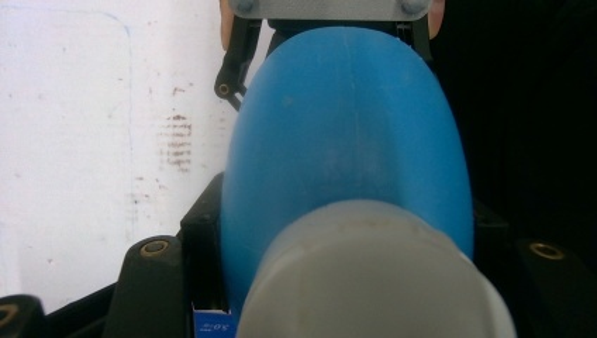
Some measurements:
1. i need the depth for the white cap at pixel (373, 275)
Estimated at 5.6 cm.
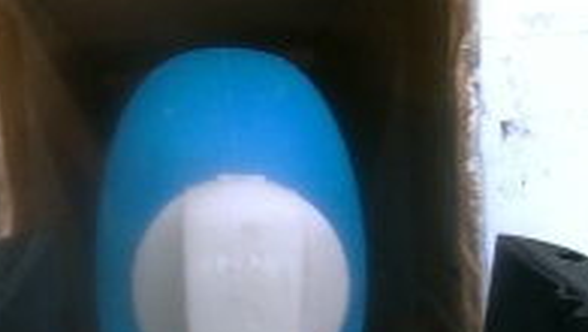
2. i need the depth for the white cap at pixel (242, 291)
Estimated at 8.9 cm.
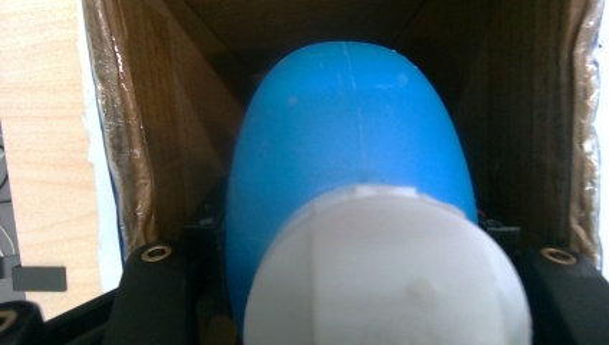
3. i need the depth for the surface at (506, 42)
Estimated at 8.0 cm.
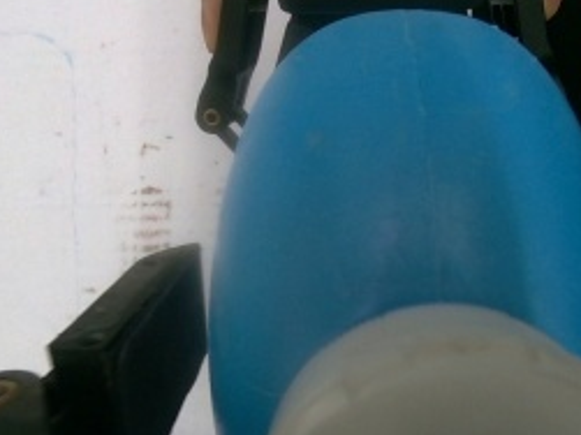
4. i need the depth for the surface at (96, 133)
Estimated at 41.1 cm.
